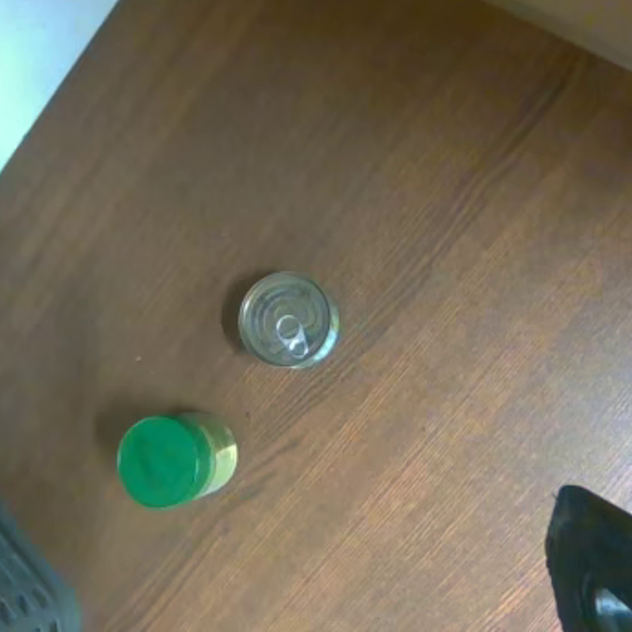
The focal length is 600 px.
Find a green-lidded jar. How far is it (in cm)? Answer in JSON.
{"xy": [180, 451], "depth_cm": 42.2}
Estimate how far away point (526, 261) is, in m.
0.443
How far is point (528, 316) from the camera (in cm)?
43.7
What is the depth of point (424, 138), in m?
0.481
